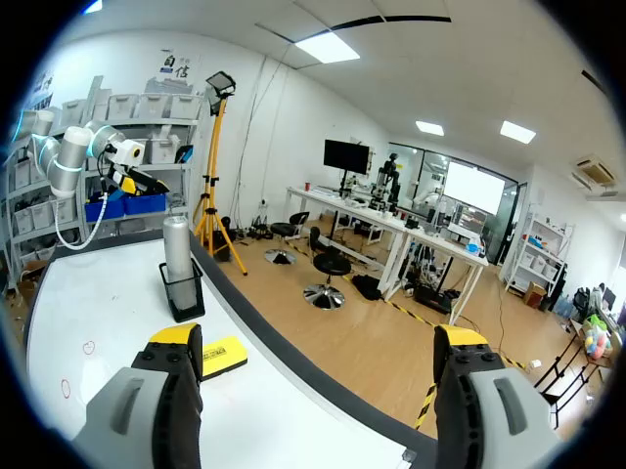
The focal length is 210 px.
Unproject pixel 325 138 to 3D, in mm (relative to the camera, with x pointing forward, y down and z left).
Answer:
(3488, -1863, -131)

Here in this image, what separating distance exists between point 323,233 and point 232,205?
5.014 feet

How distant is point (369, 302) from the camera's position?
1.847 m

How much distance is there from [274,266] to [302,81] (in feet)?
9.578

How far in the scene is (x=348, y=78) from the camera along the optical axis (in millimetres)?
2595

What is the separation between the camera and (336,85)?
293.6cm

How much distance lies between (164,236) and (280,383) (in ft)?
1.008

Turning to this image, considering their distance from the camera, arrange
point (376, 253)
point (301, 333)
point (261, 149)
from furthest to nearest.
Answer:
point (376, 253), point (261, 149), point (301, 333)

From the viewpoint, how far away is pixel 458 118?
264.8 centimetres

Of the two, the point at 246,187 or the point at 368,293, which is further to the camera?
the point at 246,187

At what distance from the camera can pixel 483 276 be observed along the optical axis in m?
2.970

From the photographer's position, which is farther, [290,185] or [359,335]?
[290,185]

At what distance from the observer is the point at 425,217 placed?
2939 millimetres

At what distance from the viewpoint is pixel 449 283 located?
8.384 feet

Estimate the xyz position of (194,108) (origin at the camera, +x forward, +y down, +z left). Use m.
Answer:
(1.312, -1.156, 1.099)

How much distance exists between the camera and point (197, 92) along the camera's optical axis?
1397mm

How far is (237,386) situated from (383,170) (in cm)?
382.0

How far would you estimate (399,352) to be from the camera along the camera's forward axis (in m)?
1.275

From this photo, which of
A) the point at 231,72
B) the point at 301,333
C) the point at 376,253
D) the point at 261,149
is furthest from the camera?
the point at 376,253

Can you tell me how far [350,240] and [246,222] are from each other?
1662 millimetres

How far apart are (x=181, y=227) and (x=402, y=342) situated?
5.359ft

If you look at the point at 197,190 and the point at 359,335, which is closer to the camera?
the point at 359,335

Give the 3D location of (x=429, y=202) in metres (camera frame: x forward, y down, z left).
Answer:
(2.890, -0.577, -1.768)
